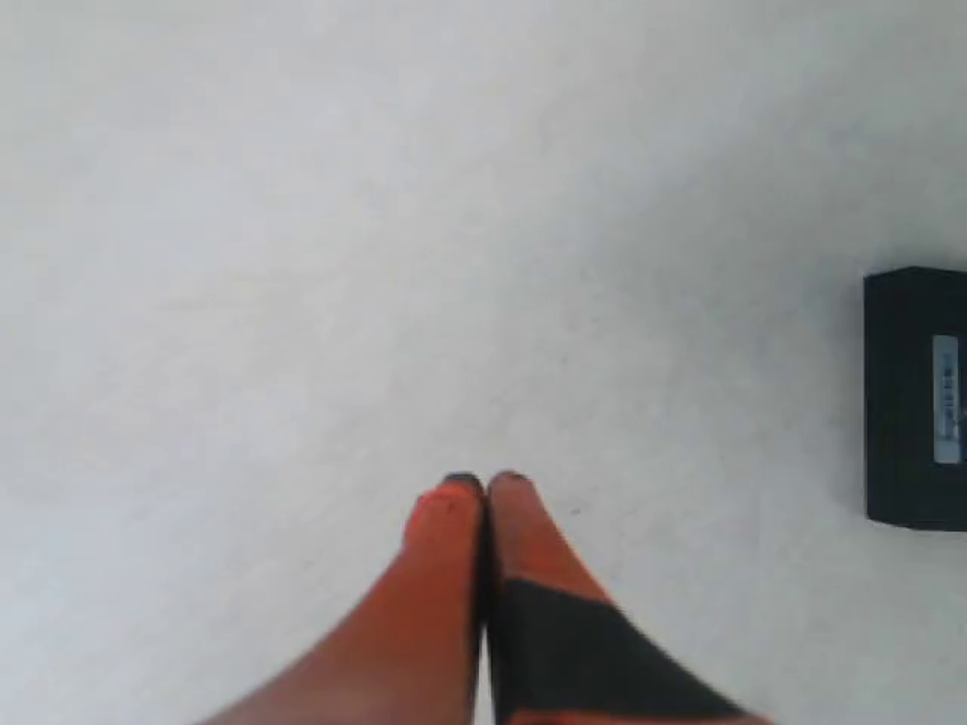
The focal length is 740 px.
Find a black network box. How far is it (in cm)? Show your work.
Position in the image: (914, 305)
Endpoints: (915, 268), (915, 527)
Apparent size = 527 − 268 = 259 px
Actual size ≈ 8.4 cm
Distance from the camera = focal length × actual size / apparent size = 740 × 8.4 / 259 = 24.0 cm
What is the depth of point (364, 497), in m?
0.225
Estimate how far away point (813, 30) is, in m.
0.270
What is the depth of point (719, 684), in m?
0.243
